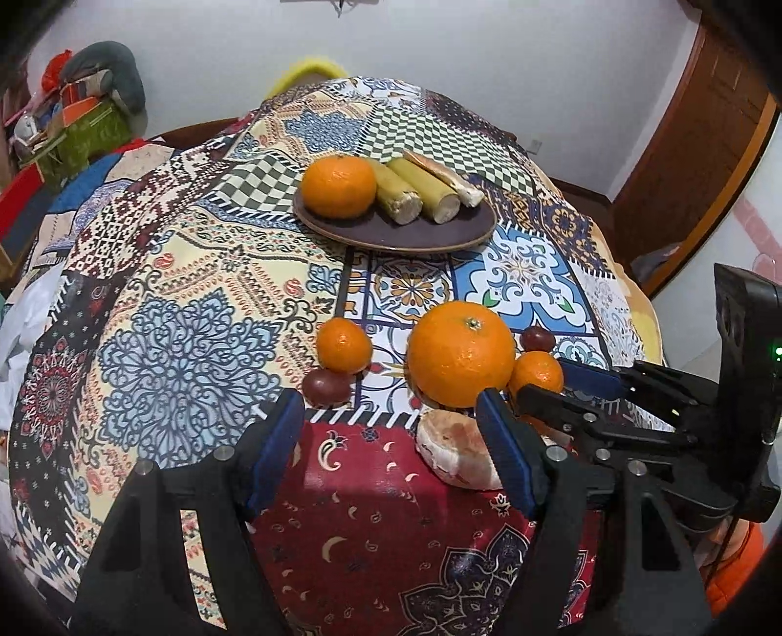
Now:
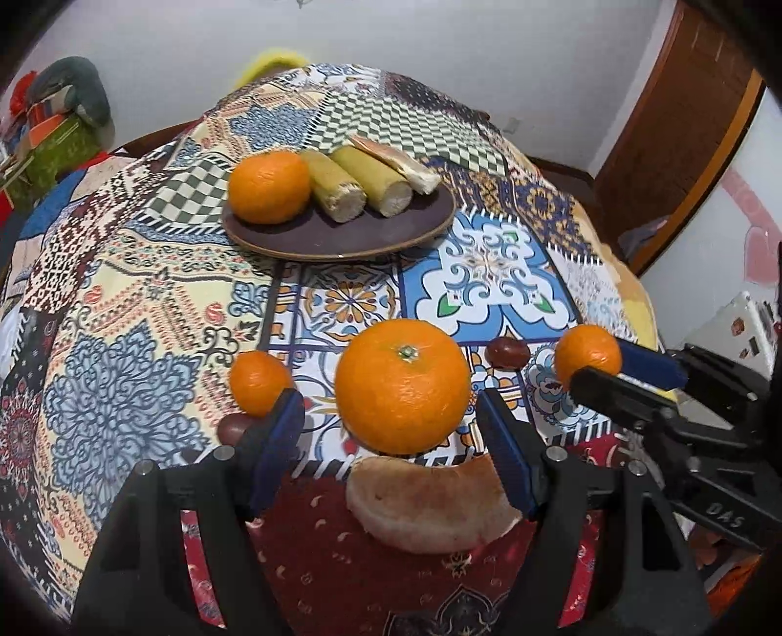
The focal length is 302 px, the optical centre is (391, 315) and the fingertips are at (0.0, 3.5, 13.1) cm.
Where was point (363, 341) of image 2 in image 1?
[432, 315]
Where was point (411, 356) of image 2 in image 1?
[476, 325]
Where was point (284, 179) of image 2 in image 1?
[356, 181]
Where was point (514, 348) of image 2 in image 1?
[544, 335]
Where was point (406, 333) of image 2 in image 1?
[469, 309]
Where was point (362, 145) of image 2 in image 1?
[415, 159]
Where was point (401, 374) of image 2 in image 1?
[469, 337]
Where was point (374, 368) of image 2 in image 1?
[448, 331]
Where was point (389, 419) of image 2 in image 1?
[459, 372]
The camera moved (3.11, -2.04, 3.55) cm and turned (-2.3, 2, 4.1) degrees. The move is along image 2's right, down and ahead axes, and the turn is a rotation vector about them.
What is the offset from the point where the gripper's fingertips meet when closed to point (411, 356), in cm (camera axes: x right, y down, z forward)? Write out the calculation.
In image 1: (476, 325)
Lens distortion: small
With the camera's turn undone = (476, 325) rotated by (2.3, -2, -4.1) degrees = (465, 307)
Parallax in x = 465 - 411 = 54 px
Pixels from centre = 465 - 391 = 74 px
Depth = (focal length · move right - pixels from centre · move ahead) / parallax = (302 · 3.11 - 74 · 3.55) / 54 = (939.22 - 262.7) / 54 = 676.52 / 54 = 12.5 cm
Right of the camera = (x - centre x) · depth / focal length = (411 - 391) · 12.5 / 302 = 0.8 cm
Down from the camera = (y - centre y) · depth / focal length = (356 - 315) · 12.5 / 302 = 1.7 cm
Offset = (right, down, depth) - fingertips = (0.8, 1.7, 12.5) - (0.0, 3.5, 13.1) = (0.8, -1.8, -0.6) cm
Between the fingers? no
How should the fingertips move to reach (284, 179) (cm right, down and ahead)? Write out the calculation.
In image 1: (356, 181)
Lens distortion: too large to triangulate
Depth by eye ≈ 18.7 cm
Right of the camera ≈ -7.5 cm
Down from the camera ≈ -9.5 cm
Offset = (right, down, depth) - fingertips = (-7.5, -9.5, 18.7) - (0.0, 3.5, 13.1) = (-7.5, -13.0, 5.6) cm
Between the fingers? no
